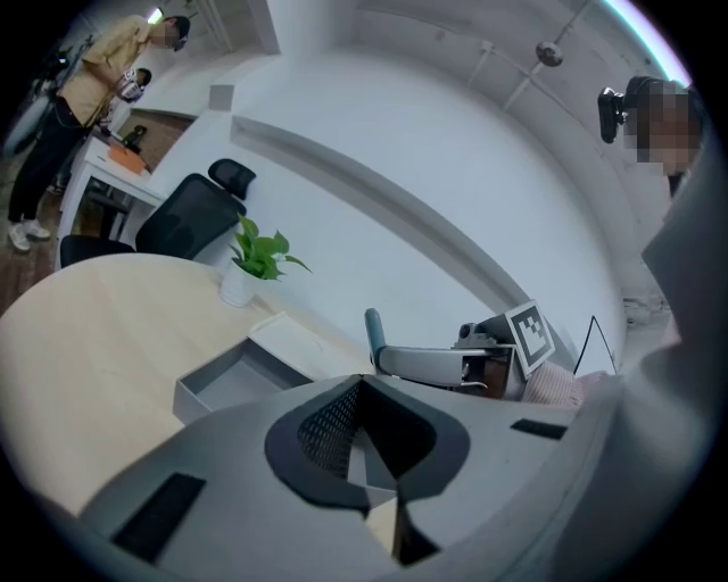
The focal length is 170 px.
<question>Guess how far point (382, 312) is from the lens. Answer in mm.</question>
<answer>Approx. 885 millimeters.</answer>
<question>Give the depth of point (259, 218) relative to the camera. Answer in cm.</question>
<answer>Approx. 88.4 centimeters.</answer>
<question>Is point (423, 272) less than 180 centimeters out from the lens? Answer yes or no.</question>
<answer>Yes.</answer>
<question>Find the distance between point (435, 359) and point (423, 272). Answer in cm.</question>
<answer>Approx. 81.6 centimeters.</answer>
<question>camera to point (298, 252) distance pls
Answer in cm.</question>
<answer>Approx. 88.2 centimeters.</answer>
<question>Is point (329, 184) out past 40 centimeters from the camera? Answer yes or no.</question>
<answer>Yes.</answer>
